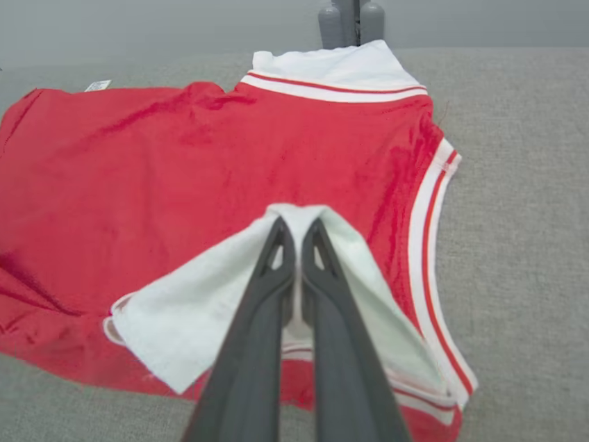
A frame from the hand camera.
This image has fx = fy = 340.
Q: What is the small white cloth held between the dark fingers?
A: A white cloth or part of a garment
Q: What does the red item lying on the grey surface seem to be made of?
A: It seems to be made of soft fabric.
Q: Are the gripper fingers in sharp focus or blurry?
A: Blurry
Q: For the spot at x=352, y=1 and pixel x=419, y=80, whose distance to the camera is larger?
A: The spot at x=352, y=1
